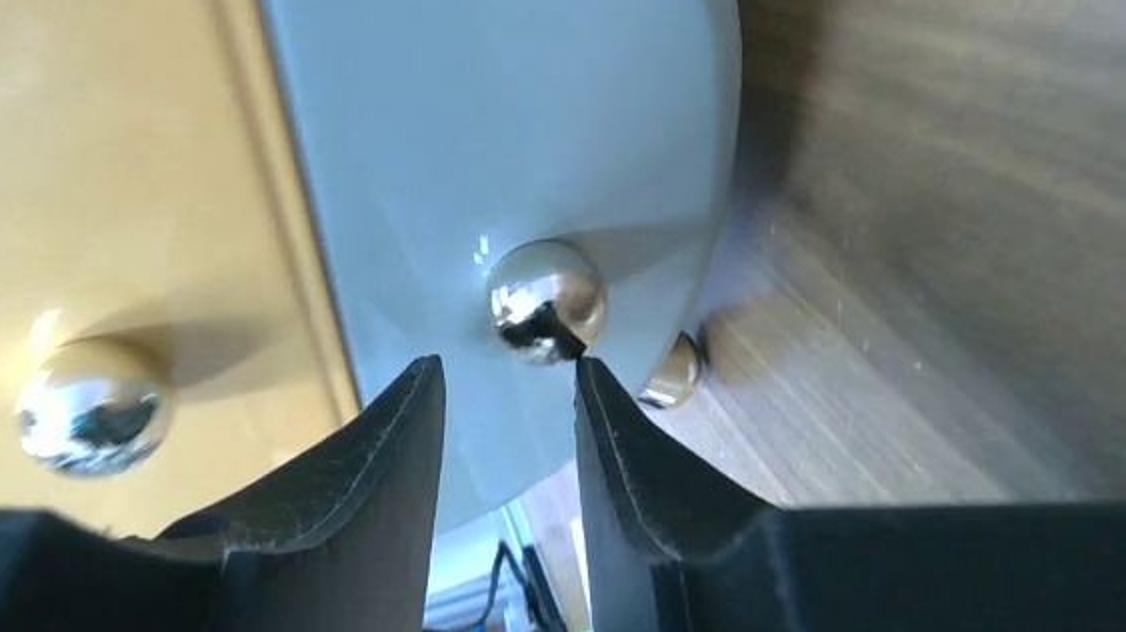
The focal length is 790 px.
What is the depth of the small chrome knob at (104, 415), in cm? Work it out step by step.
Real size ≈ 2.2 cm
Opposite edges: (40, 368), (151, 451)
Size in pixels = √((151 − 40)² + (451 − 368)²) = 139 px
Depth = focal length × real size / size in pixels = 790 × 2.2 / 139 = 12.5 cm
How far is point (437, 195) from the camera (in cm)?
13.1
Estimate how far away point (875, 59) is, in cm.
13.5
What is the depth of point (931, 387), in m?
0.139
